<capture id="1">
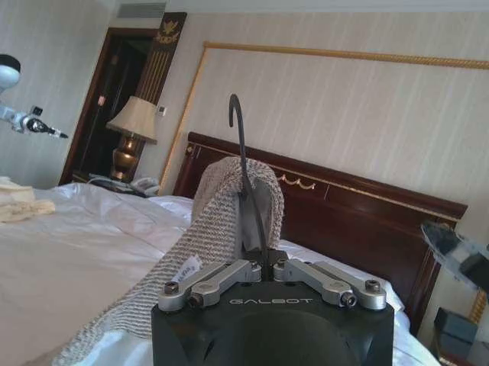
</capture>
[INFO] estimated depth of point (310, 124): 2.07 m.
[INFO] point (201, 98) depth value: 2.57 m.
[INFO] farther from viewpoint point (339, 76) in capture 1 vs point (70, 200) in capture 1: Point (339, 76) in capture 1.
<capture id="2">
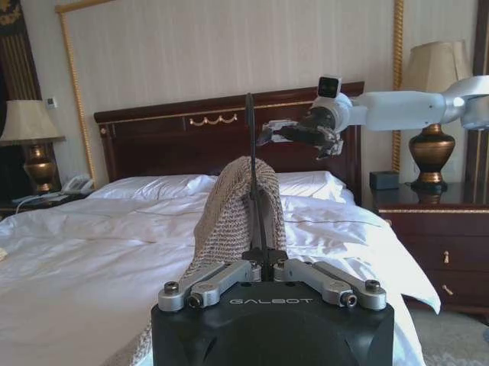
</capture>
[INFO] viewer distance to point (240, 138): 2.04 m.
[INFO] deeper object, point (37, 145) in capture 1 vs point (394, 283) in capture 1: Point (37, 145) in capture 1.
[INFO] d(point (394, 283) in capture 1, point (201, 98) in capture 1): 1.99 m.
